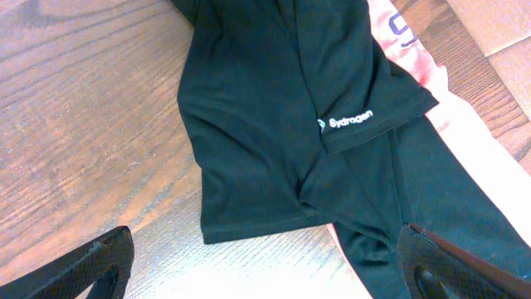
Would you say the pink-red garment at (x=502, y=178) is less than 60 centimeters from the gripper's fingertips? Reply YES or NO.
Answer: YES
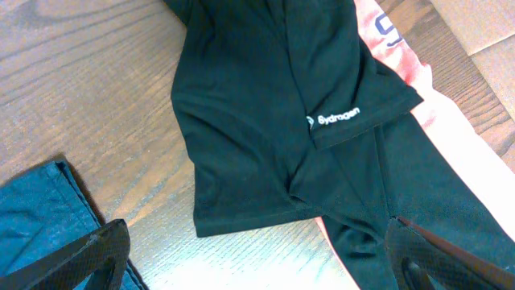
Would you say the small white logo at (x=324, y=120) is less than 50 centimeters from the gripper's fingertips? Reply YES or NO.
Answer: YES
